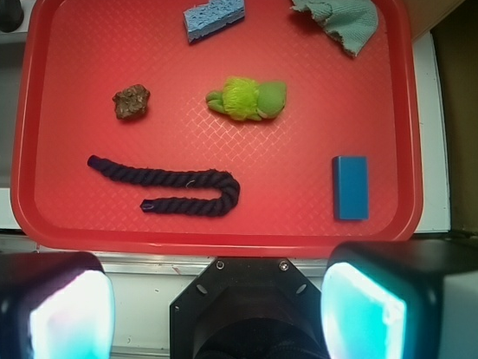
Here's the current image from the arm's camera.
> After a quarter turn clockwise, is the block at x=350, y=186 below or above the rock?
Below.
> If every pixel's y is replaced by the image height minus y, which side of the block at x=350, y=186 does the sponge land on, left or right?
Left.
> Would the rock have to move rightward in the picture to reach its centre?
Yes.
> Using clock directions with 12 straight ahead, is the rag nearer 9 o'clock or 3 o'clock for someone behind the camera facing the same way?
3 o'clock.
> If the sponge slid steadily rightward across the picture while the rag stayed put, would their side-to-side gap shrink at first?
Yes.
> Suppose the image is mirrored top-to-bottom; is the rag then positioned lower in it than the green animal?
Yes.
